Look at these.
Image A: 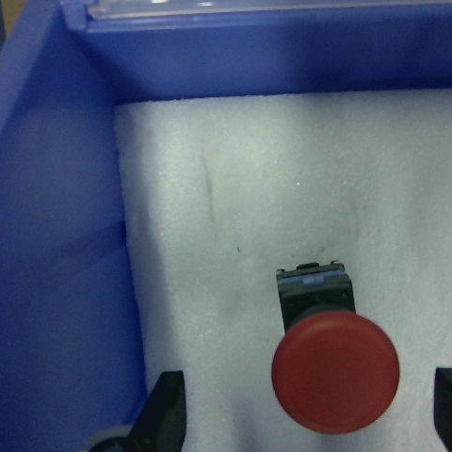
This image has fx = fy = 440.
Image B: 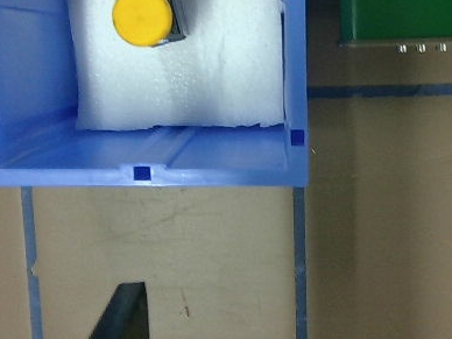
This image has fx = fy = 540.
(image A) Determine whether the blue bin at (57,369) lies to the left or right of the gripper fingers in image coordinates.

left

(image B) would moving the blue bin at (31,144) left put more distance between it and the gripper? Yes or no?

yes

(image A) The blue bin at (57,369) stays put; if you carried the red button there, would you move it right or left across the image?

left

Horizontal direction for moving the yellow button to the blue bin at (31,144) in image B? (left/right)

left

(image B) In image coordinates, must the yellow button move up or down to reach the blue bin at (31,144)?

down

